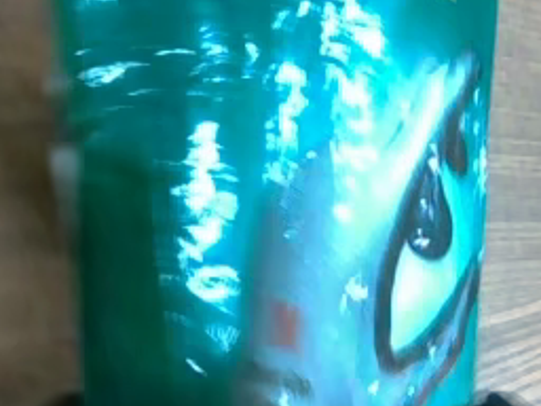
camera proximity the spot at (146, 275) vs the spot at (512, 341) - The spot at (146, 275).
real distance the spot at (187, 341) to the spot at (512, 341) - 161 mm.
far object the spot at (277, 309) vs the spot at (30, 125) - The spot at (30, 125).
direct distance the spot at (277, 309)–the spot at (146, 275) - 18 mm.
